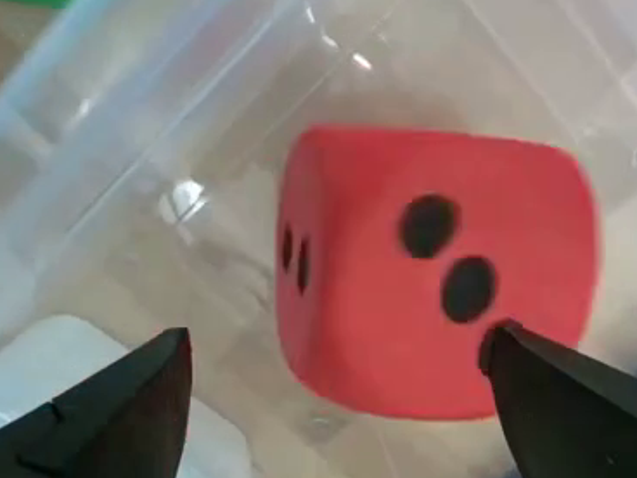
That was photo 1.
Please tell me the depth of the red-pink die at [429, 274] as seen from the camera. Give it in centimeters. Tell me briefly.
Approximately 15.4 cm.
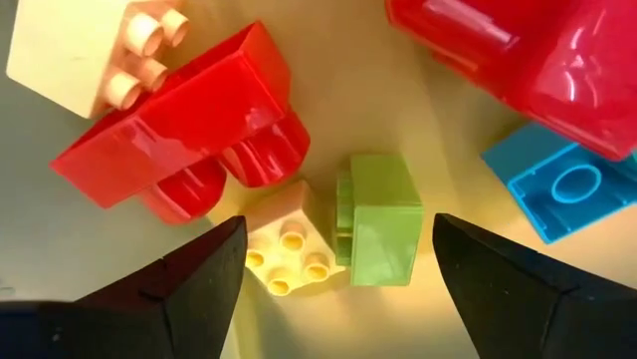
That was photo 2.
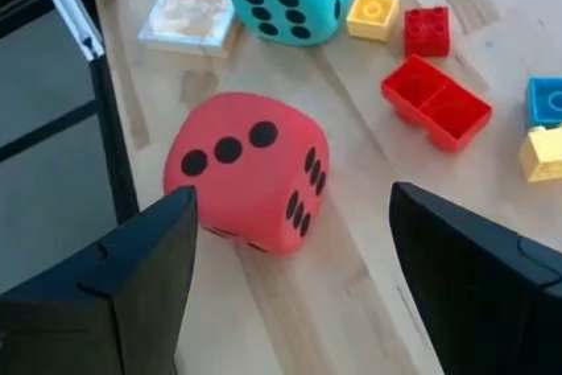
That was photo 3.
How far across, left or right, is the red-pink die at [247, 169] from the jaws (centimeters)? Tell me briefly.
About 1.9 cm left, I think.
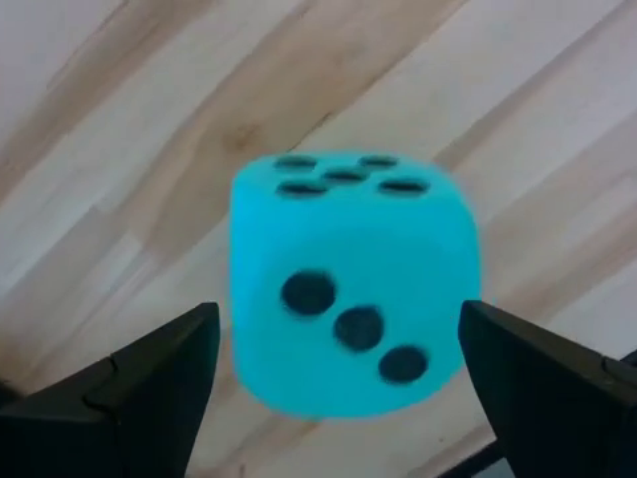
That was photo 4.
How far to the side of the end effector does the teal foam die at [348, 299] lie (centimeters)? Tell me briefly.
Roughly 0.3 cm right for the teal foam die at [348, 299].
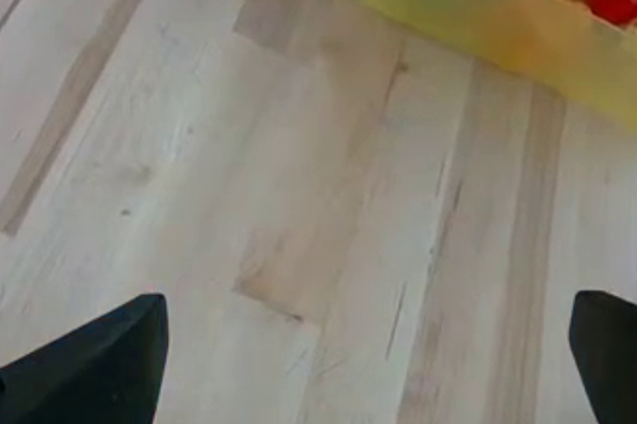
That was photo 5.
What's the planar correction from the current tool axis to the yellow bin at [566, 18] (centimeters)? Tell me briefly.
The offset is 12.0 cm right and 3.6 cm up.
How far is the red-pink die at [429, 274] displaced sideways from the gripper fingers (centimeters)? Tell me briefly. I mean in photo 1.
2.5 cm right.
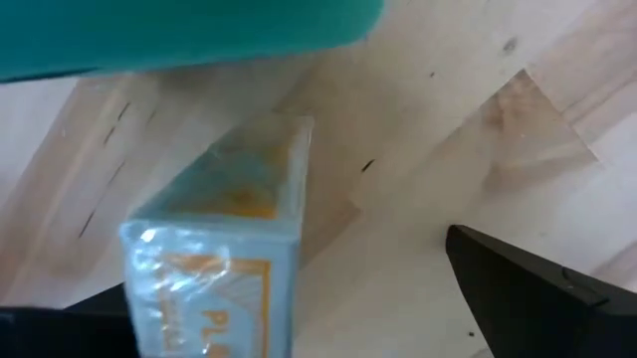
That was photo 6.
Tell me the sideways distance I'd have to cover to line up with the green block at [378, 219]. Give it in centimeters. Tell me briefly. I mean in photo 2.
Roughly 0.7 cm right.
